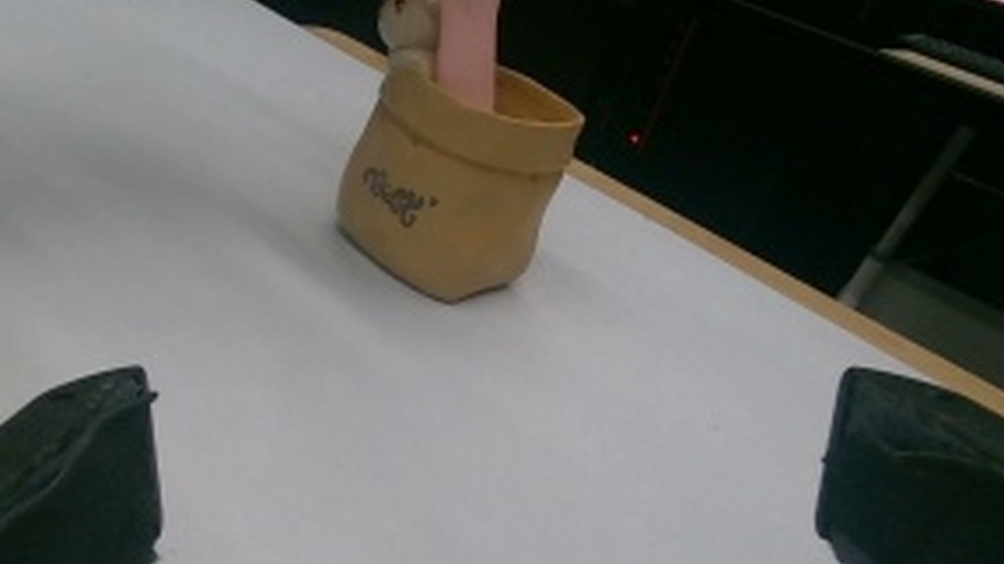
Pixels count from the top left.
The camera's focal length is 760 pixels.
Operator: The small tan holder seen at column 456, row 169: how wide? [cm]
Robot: 8 cm.
